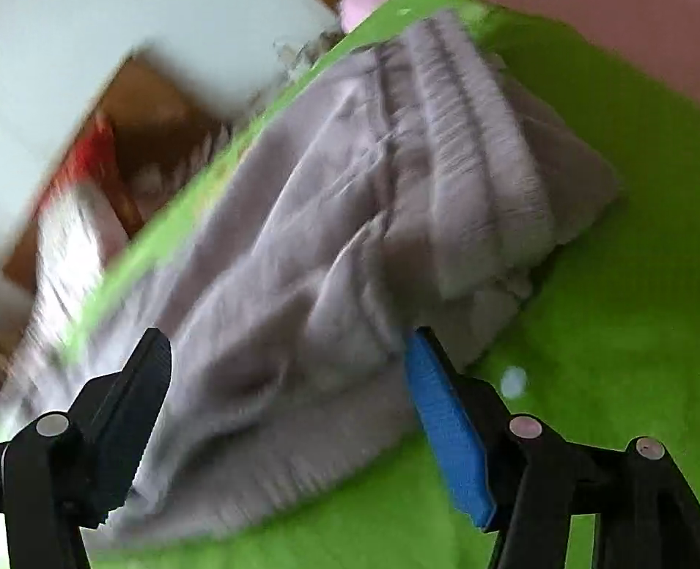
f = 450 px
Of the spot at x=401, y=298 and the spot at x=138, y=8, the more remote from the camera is the spot at x=138, y=8.
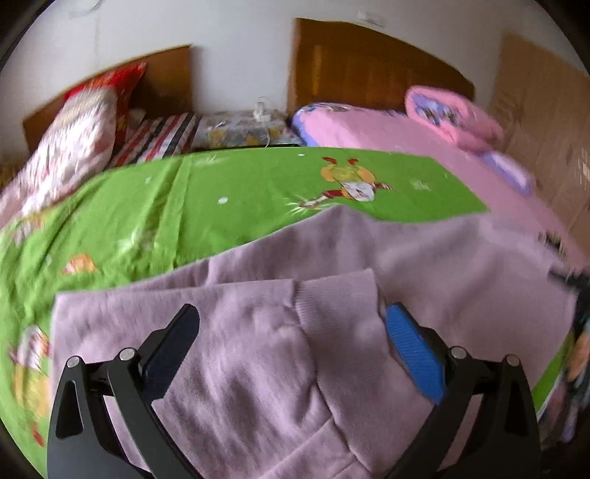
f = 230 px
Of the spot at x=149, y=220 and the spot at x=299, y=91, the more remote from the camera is the spot at x=299, y=91.
